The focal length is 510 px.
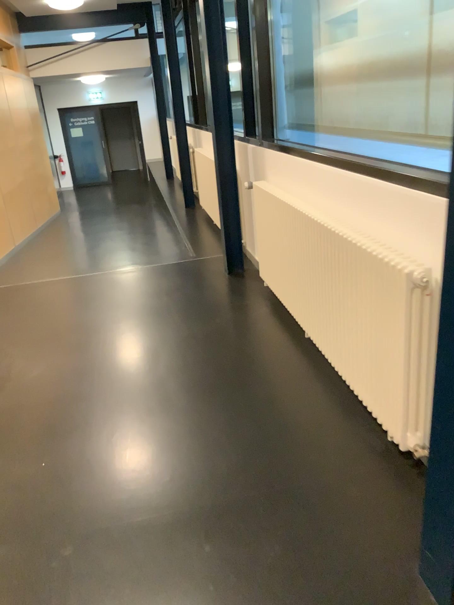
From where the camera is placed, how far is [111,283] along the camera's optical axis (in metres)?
4.47

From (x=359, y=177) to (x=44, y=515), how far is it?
74.4 inches

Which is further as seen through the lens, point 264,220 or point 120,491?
point 264,220

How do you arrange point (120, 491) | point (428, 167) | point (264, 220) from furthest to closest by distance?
point (264, 220) > point (120, 491) > point (428, 167)

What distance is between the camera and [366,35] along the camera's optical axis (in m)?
2.47

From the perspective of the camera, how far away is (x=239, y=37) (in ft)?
13.5

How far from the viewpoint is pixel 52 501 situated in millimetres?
2014

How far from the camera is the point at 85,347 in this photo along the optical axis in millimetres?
3314

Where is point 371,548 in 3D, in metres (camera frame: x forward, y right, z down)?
(1.67, 0.48, 0.83)

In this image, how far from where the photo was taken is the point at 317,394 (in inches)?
100

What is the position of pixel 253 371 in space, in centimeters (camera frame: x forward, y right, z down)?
(284, 15, 42)

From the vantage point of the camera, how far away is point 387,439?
2152mm

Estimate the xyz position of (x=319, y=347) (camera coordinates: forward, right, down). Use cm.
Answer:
(286, 53, 29)

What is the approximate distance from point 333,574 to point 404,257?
110 centimetres

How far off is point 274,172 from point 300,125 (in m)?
0.77

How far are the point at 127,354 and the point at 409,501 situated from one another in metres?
1.88

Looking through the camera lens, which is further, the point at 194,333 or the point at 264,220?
the point at 264,220

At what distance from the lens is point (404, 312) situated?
1.79 meters

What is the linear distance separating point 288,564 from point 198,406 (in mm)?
1023

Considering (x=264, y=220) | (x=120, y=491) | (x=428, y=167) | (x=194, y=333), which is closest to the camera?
(x=428, y=167)

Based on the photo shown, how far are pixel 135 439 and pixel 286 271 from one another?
57.7 inches

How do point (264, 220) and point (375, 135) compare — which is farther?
point (264, 220)

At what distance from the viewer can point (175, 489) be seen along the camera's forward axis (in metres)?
2.01
